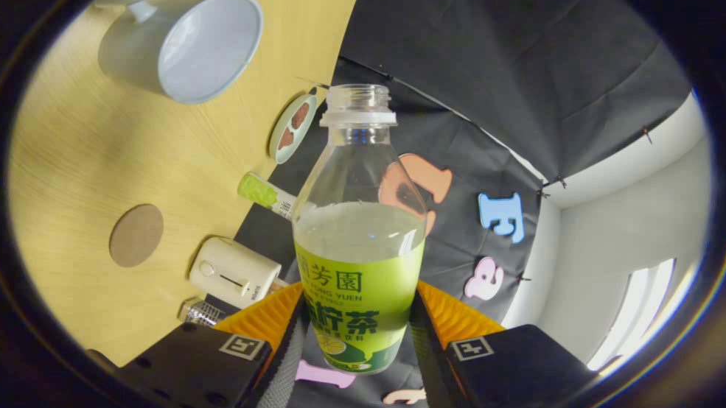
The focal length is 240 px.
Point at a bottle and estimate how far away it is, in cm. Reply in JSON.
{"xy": [357, 213], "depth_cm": 9.2}
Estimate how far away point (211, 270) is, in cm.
35.8
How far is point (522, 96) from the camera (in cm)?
76.2
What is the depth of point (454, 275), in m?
0.850
